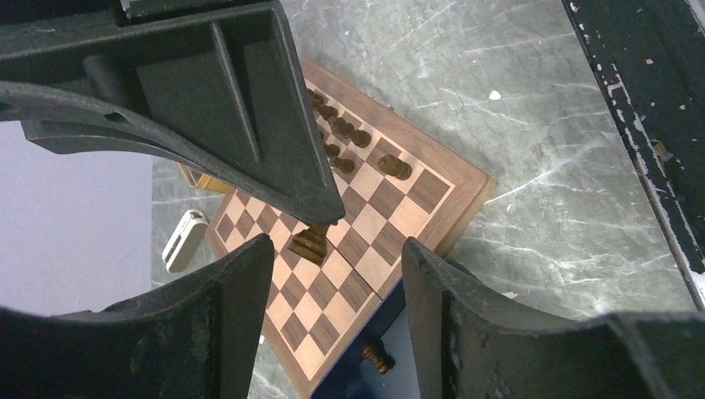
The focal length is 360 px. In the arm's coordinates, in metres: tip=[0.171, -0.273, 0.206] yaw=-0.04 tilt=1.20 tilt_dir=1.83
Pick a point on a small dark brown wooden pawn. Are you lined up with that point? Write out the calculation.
Small dark brown wooden pawn: at (307, 244)
Where the gripper would land, going straight down: (336, 243)
Offset right in the picture: about -0.002 m
Offset up in the picture: about -0.001 m
Picture right, in the arm's axes = (cos(yaw), sin(yaw)) = (cos(-0.04), sin(-0.04)) = (0.999, -0.040)
Picture up, in the arm's axes = (-sin(yaw), cos(yaw)) = (0.040, 0.999)
Move = offset right * picture right + offset up * picture up = -0.002 * (0.999, -0.040) + (-0.001) * (0.040, 0.999) = (-0.002, -0.001) m
Goal = tip + move = (0.171, -0.273) + (-0.002, -0.001) = (0.169, -0.274) m
Distance to move = sqrt((-0.002)^2 + (-0.001)^2) = 0.002 m
Lined up (within 0.02 m)? 0.002 < 0.02, so yes
